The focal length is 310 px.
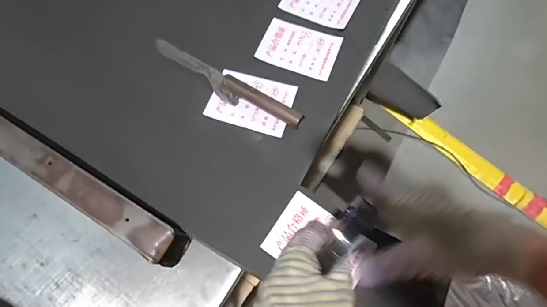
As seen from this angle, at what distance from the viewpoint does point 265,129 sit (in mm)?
384

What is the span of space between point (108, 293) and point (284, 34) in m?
0.401

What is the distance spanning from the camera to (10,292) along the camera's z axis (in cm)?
35.4

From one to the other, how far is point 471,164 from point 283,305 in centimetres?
121.1

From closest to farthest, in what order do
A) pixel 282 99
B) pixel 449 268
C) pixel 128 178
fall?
1. pixel 449 268
2. pixel 128 178
3. pixel 282 99

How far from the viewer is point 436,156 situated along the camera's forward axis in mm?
1253

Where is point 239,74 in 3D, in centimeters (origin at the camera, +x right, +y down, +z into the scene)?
(-4.6, -10.3, 40.8)

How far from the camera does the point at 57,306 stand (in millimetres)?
352

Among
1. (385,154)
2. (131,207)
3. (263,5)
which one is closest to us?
(131,207)

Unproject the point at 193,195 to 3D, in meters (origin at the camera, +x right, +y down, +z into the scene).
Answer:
(-0.096, 0.050, 0.369)

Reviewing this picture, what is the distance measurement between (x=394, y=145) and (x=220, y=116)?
103.3 cm

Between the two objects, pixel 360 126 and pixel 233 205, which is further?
pixel 360 126

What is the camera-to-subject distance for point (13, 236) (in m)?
0.379

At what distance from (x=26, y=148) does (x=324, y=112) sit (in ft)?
1.160

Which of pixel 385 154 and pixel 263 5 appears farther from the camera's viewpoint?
pixel 385 154

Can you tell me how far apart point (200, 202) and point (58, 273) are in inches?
7.69

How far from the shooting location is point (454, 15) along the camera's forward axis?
4.260 ft

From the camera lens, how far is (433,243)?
255 mm

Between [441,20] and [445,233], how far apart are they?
1325 millimetres

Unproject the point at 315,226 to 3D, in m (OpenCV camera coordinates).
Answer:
(0.046, 0.081, 0.348)

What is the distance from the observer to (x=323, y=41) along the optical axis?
433 mm

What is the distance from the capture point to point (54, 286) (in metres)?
0.361

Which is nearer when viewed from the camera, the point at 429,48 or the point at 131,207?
the point at 131,207
